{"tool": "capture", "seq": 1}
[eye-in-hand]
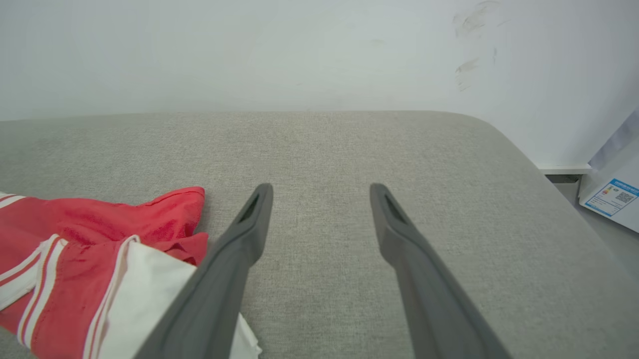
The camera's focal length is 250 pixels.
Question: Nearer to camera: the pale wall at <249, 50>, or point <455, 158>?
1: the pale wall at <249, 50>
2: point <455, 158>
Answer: 2

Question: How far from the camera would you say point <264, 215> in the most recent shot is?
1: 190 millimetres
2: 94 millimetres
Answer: 2

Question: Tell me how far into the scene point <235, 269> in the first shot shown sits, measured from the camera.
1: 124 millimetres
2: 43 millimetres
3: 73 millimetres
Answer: 3

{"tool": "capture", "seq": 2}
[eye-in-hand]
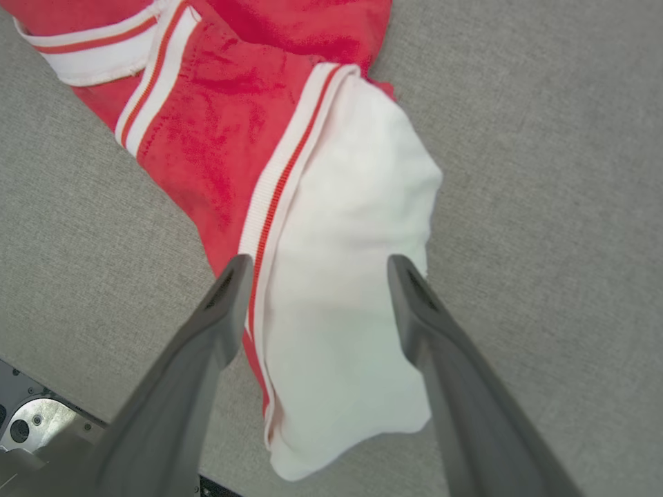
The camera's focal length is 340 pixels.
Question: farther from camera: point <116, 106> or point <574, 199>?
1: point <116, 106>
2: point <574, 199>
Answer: 2

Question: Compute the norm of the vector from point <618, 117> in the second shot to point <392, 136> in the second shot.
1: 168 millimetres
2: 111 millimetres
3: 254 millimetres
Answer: 1

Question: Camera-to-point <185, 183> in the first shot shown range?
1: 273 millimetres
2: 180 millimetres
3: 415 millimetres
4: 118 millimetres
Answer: 1

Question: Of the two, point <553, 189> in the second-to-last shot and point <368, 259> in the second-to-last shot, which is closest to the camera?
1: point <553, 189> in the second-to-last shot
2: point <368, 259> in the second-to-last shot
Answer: 2

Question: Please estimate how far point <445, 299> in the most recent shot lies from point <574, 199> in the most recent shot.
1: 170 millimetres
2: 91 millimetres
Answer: 2

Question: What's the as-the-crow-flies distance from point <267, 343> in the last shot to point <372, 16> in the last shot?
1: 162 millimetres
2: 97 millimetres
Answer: 1

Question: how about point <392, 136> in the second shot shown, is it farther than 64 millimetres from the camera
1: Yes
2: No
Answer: 1

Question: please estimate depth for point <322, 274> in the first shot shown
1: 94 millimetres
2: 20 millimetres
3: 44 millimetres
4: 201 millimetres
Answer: 4

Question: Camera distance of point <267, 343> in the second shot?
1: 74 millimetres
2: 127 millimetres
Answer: 2

